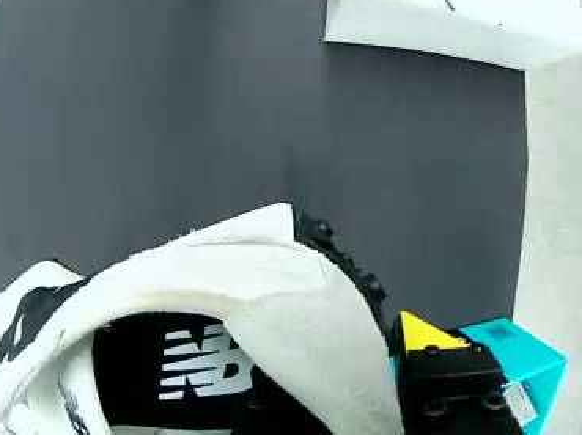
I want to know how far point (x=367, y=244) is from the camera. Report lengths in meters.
0.41 m.
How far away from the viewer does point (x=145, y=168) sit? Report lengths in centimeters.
39 cm.
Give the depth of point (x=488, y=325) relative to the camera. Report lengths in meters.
0.42 m.
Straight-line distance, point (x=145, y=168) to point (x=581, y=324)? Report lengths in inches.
89 in.
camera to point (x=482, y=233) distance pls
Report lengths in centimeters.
42 cm.
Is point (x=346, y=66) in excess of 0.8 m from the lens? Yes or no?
No.
